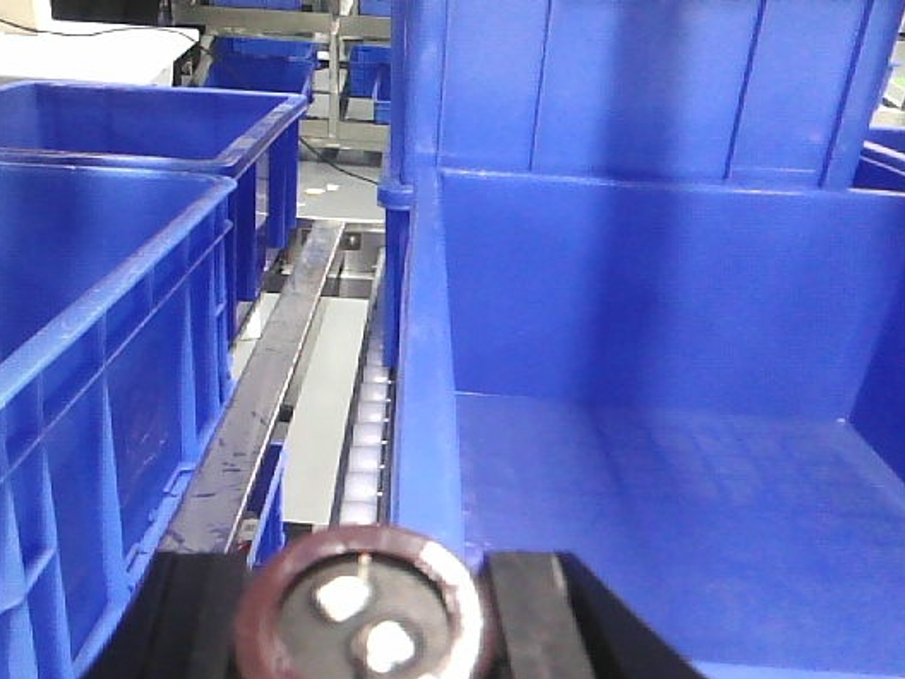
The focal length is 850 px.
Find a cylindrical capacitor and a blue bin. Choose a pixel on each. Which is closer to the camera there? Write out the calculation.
Cylindrical capacitor: at (360, 630), depth ≈ 9.1 cm
Blue bin: at (23, 355), depth ≈ 28.8 cm
Depths: 9.1 < 28.8
Closer: cylindrical capacitor
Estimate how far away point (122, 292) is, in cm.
35.7
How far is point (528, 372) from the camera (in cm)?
61.4
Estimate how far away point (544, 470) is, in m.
0.540
